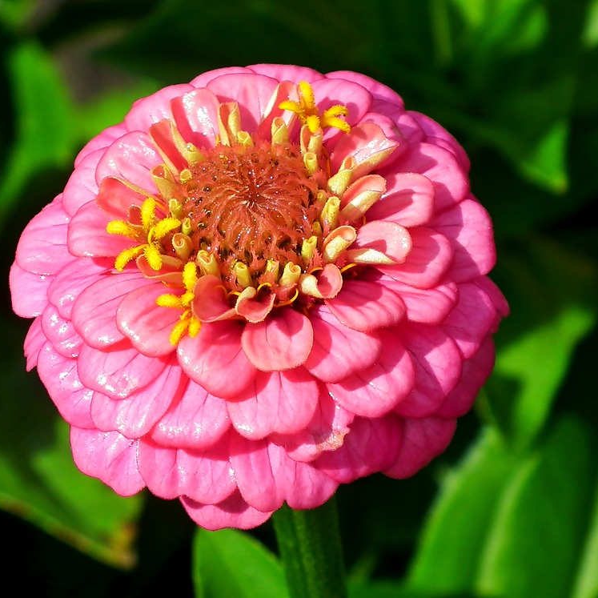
Operator: Is it more than 42 centimeters from the camera to the point at column 240, row 37? Yes or no?
Robot: no
Operator: Need the closer of the point at column 554, row 304 and the pink zinnia flower seen at column 259, row 294 to the camera.
Robot: pink zinnia flower seen at column 259, row 294
Operator: depth of the flower center disc seen at column 251, row 205
Give it in centimetres. No need to be exact. Leave out the unit.
Robot: 20
